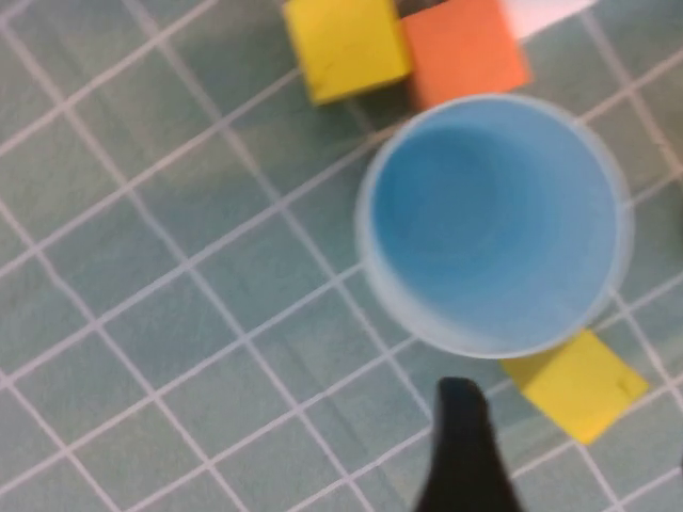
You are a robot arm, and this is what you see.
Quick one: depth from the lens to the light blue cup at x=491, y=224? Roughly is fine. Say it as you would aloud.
twenty-six centimetres
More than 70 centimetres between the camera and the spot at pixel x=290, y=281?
no
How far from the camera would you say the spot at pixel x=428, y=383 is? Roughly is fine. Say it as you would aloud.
twenty-eight centimetres
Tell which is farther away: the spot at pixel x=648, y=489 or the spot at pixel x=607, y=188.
the spot at pixel x=648, y=489
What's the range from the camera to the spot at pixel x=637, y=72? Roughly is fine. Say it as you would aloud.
twenty-six centimetres
